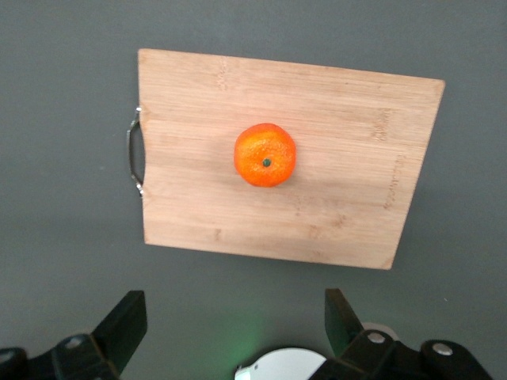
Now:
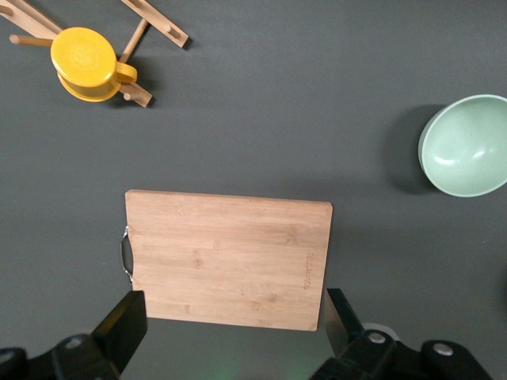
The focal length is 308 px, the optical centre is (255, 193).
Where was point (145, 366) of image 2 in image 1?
[154, 314]
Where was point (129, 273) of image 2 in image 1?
[138, 180]
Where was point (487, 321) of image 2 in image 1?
out of view
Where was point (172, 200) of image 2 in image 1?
[209, 64]
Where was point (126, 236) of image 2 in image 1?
[136, 123]
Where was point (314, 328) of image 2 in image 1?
[388, 266]
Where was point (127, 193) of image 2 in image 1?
[141, 51]
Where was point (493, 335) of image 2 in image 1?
out of view
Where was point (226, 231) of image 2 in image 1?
[286, 117]
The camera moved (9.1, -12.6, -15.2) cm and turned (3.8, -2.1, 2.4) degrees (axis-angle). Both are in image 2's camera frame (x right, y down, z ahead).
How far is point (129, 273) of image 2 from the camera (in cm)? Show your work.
Same point in image 1: (138, 180)
Lens distortion: small
Corrected for the turn = (138, 180) rotated by (-3.8, 2.1, -2.4) degrees = (151, 205)
Shift in y = 205 − 273 = -68 px
Pixels from centre = 205 − 193 = 12 px
Depth = (focal length × move down − pixels from centre × move ahead) ÷ shift = (308 × (-12.6) − 12 × (-15.2)) ÷ (-68) = (-3880.8 − (-182.4)) ÷ (-68) = -3698.4 ÷ (-68) = 54.4 cm
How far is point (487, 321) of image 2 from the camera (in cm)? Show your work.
Same point in image 1: out of view, so can't triangulate
Estimated depth ≈ 52.9 cm
